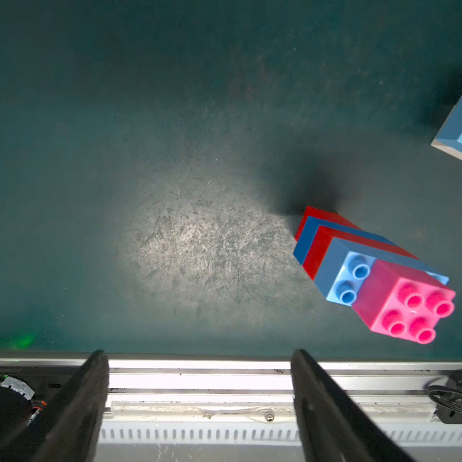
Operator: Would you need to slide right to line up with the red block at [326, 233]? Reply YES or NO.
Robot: YES
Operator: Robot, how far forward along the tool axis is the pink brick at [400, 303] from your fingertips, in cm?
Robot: approx. 3.7 cm
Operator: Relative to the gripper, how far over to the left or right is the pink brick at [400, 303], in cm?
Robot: right: 10.2 cm
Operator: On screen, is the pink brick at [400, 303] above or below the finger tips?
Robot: above
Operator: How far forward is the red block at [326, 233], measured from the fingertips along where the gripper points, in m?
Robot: approx. 0.087 m
